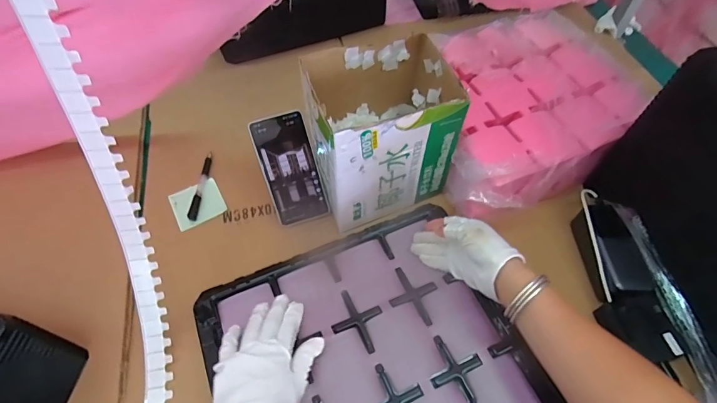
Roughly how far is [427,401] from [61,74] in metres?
0.480

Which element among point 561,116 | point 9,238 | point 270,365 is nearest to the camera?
point 270,365

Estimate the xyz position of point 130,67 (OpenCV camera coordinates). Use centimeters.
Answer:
(-32.7, -19.2, 56.3)

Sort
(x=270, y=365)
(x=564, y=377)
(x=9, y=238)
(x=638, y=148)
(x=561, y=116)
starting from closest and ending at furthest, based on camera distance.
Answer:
(x=564, y=377), (x=270, y=365), (x=638, y=148), (x=561, y=116), (x=9, y=238)

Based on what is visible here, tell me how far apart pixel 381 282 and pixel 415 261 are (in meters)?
0.057

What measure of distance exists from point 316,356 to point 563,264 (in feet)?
1.286

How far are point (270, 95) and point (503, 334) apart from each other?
664 mm

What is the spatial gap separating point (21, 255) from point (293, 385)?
0.634 meters

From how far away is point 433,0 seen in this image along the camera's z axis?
2.865 feet

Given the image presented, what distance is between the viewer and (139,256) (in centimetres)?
45.3

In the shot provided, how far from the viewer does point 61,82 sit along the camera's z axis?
32.3cm

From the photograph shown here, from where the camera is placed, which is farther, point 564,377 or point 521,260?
point 521,260

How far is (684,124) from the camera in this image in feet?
1.519

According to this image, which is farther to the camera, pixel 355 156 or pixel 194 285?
pixel 194 285

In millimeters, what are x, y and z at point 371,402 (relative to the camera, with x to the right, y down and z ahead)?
(15, 231, 451)

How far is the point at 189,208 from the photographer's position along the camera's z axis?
2.015 feet

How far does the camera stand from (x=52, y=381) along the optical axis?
1.486 ft

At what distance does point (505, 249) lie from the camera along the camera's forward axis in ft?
1.516

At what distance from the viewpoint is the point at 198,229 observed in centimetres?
59.7

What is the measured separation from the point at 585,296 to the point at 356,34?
68.4 cm

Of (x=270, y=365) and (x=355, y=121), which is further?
(x=355, y=121)

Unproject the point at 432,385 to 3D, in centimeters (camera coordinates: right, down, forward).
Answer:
(8.7, 21.4, 45.8)

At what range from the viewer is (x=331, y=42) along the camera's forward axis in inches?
34.27
